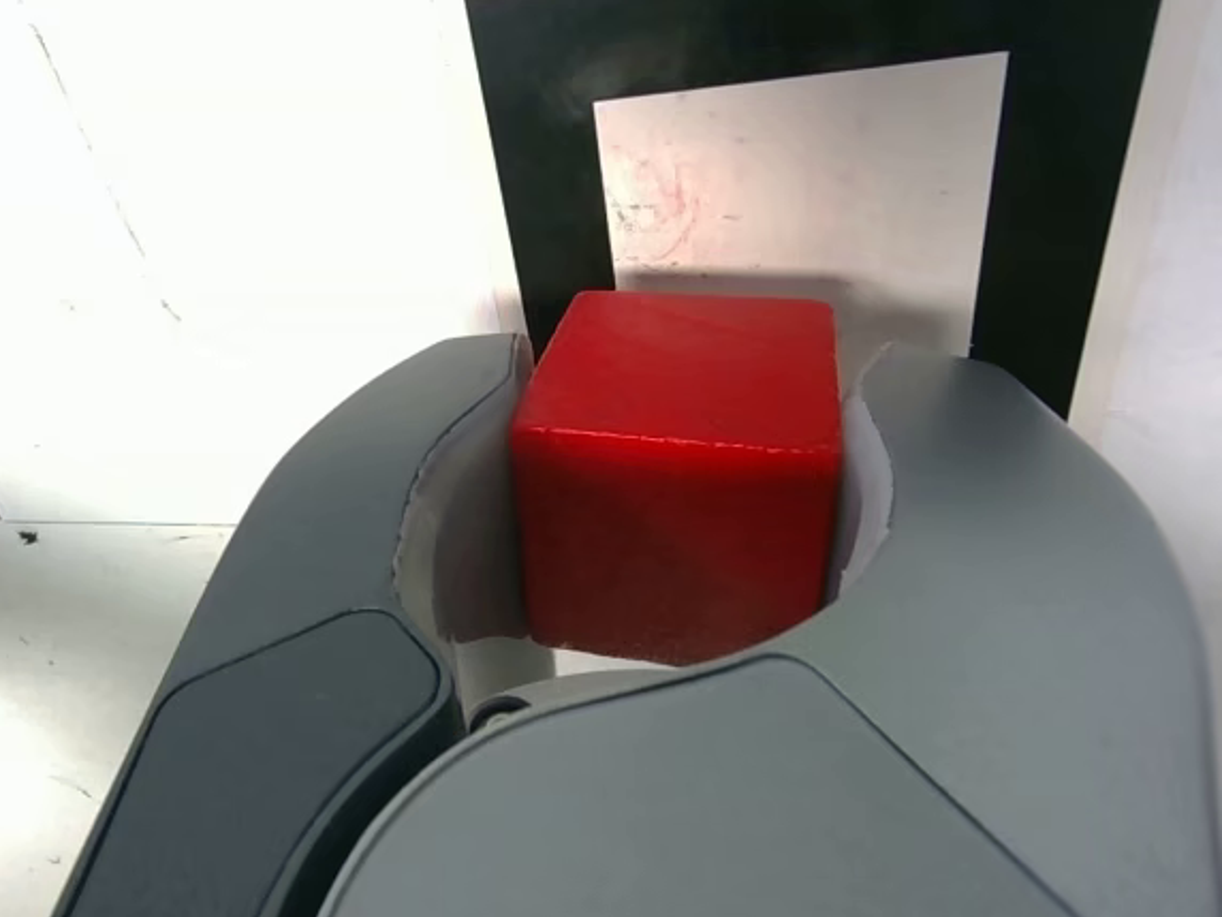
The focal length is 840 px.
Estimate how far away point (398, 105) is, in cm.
14.2
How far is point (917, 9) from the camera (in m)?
0.12
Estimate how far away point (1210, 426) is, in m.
0.14
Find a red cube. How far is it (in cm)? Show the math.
Location: (676, 467)
Edge pixels: (513, 477), (840, 477)
Span in the image = 840 - 513 = 327 px
Physical span ≈ 4.0 cm
Distance from the camera = focal length * physical span / span in the image = 840 * 4.0 / 327 = 10.3 cm
